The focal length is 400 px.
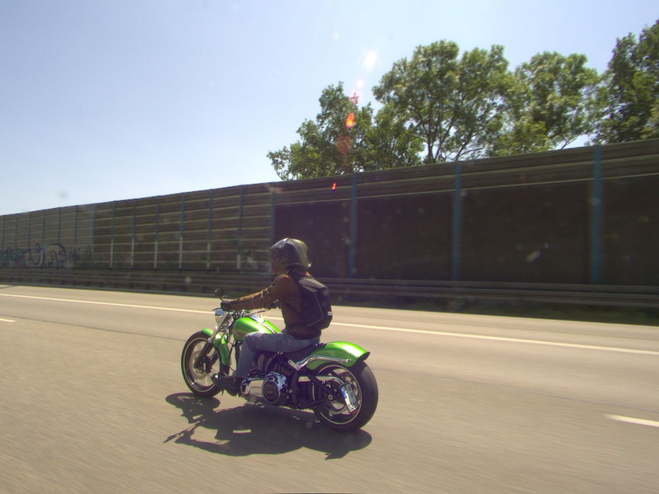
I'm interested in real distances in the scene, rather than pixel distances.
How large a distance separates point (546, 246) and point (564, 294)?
197cm

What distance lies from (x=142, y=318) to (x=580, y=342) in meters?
9.96

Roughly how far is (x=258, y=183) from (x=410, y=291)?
911cm

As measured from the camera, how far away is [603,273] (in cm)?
1228

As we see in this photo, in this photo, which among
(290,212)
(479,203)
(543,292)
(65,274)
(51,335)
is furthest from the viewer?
(65,274)

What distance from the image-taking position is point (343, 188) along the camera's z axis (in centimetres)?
1662

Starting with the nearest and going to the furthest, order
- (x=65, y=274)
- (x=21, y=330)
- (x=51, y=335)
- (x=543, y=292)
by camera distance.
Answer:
(x=51, y=335), (x=21, y=330), (x=543, y=292), (x=65, y=274)

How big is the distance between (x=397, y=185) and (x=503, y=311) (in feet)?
19.0

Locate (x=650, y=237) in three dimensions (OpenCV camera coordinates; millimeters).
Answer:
(9012, -256, 11791)

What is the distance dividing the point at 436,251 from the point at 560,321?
15.5 feet

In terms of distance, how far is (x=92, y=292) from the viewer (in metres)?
18.7

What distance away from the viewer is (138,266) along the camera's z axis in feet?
74.1

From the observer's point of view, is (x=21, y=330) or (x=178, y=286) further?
(x=178, y=286)

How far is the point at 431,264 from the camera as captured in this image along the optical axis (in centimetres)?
1463

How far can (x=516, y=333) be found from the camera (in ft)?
28.8

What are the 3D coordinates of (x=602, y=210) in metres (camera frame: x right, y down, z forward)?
(8.11, -1.02, 12.41)

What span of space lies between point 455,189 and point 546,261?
3670 millimetres

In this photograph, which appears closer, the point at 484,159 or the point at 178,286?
the point at 484,159

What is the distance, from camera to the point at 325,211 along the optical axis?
1681 centimetres

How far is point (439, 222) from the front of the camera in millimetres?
14601

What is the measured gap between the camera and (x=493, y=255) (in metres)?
13.7

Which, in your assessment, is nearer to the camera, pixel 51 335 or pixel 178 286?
pixel 51 335

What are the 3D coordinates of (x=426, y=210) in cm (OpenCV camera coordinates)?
(349, -125, 1486)
